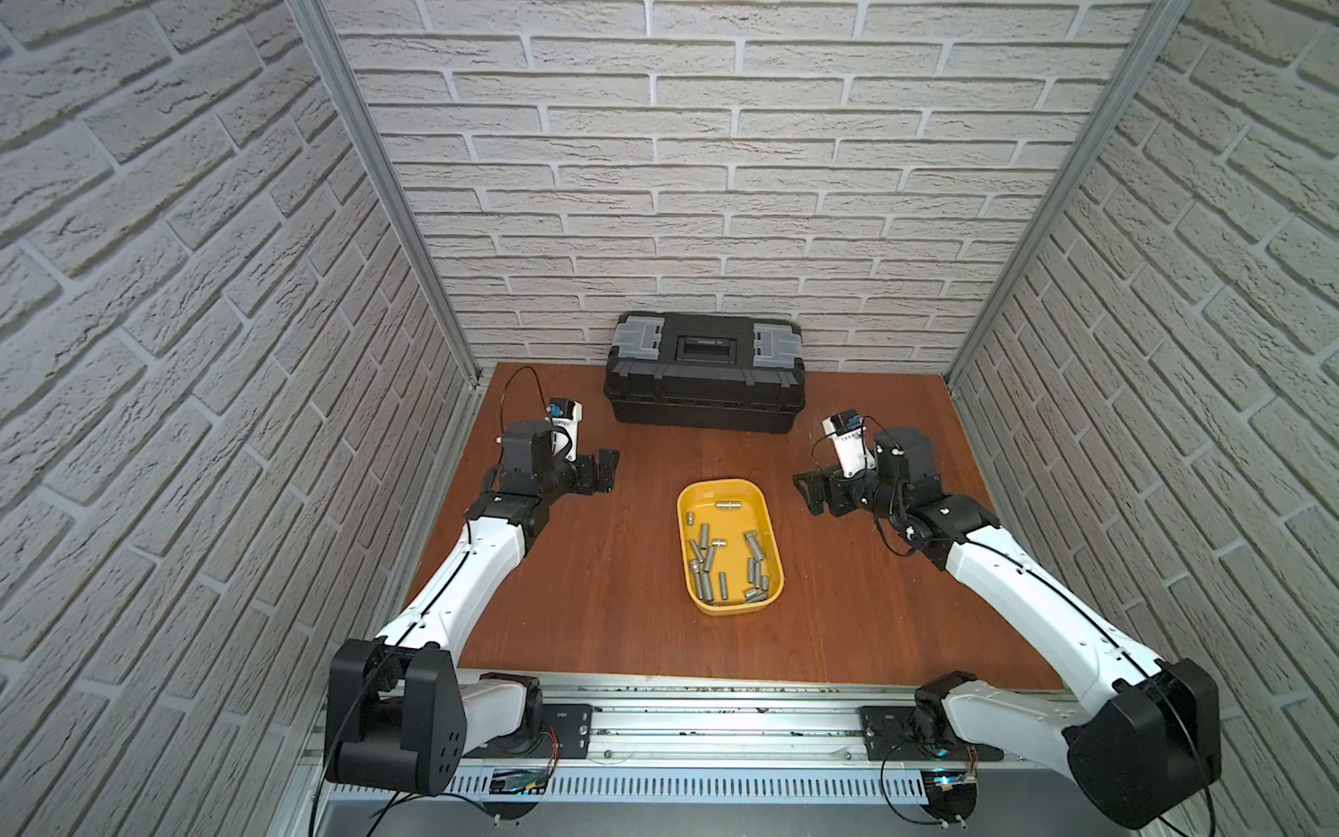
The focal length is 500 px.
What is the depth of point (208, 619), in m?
0.581
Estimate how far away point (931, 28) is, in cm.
73.3
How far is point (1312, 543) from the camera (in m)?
0.544
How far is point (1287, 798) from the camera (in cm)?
57.2
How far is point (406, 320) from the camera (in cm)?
99.1
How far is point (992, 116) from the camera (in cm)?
82.4
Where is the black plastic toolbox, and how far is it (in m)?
(673, 370), 1.006 m
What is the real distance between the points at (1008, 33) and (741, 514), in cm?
86.8
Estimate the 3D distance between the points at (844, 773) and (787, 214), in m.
0.937
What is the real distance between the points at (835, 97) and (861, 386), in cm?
62.4
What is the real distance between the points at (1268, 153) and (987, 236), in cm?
42.0
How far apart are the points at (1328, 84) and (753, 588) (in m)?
0.923
